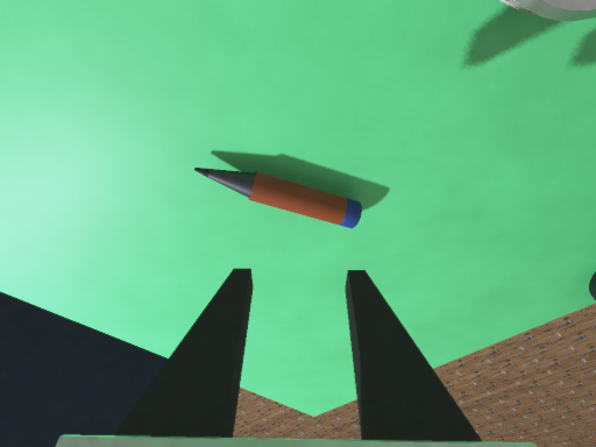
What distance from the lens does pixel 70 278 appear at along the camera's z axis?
0.916ft

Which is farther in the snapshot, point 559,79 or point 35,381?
point 35,381

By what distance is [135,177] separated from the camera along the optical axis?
8.54 inches

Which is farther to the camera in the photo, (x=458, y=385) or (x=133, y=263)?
(x=458, y=385)

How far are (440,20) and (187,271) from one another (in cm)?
23.3

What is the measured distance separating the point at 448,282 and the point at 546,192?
9.7cm

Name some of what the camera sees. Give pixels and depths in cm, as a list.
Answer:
- marker [289,196]: 20.6 cm

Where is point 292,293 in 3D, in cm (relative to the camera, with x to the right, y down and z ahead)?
(-0.4, 6.0, 29.2)

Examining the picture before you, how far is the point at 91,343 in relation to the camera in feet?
1.855

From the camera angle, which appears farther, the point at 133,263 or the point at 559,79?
the point at 133,263

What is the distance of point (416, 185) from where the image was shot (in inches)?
8.71

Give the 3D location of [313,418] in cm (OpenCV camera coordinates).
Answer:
(9.3, 115.6, 204.1)

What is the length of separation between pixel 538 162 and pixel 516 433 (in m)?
2.727

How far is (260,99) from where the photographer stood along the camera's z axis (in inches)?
7.29

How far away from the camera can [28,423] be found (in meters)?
0.457

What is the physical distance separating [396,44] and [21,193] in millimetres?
245

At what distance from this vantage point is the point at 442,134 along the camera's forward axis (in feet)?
0.651

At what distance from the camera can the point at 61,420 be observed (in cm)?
48.3
